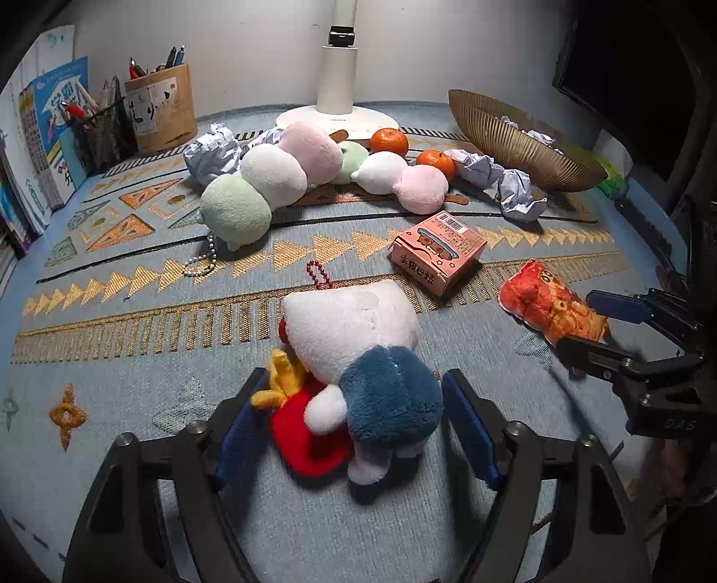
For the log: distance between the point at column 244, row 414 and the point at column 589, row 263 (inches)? About 12.7 inches.
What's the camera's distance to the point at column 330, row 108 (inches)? About 11.9 inches.
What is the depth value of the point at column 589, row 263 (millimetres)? About 211 millimetres.
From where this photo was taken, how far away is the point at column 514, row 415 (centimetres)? About 11.9 centimetres.
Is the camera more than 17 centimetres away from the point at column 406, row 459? Nope.
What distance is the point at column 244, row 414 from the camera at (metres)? About 0.081 metres.
